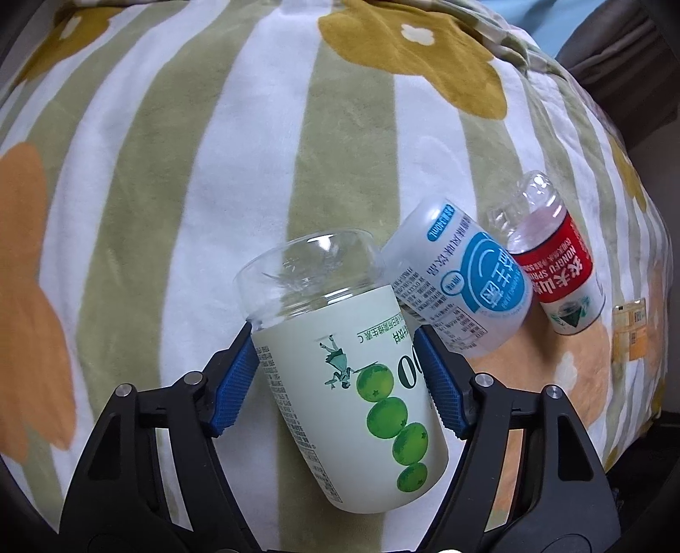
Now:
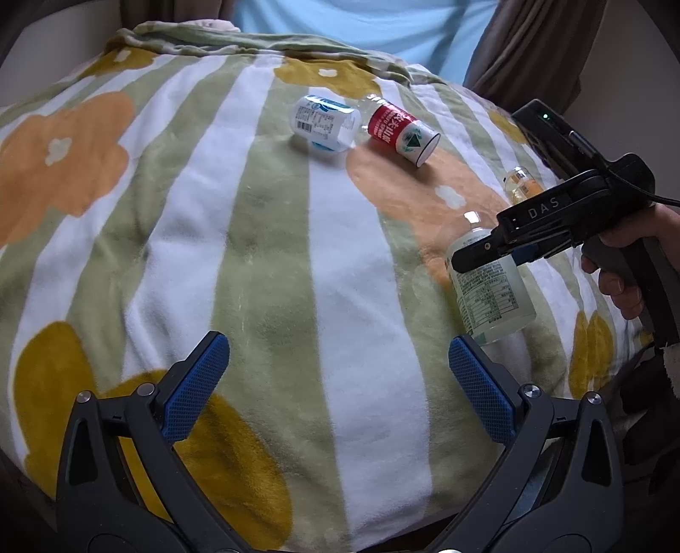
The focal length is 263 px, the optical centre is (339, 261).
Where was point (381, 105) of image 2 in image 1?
[558, 227]
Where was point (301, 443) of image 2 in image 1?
out of view
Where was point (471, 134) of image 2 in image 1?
[601, 197]
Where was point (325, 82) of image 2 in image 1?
[419, 59]
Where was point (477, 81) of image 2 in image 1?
[577, 64]
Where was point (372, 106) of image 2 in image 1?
[541, 221]
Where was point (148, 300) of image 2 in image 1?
out of view
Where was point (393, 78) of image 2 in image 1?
[510, 60]
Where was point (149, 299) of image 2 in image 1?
out of view
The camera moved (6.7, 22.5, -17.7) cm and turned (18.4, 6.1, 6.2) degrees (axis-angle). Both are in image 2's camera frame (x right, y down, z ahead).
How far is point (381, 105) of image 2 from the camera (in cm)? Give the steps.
Same point in image 1: (558, 227)
Lens distortion: too large to triangulate
Depth ~ 31.8 cm
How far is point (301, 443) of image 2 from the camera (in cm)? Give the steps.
Same point in image 1: out of view, so can't triangulate
Depth ~ 12.5 cm
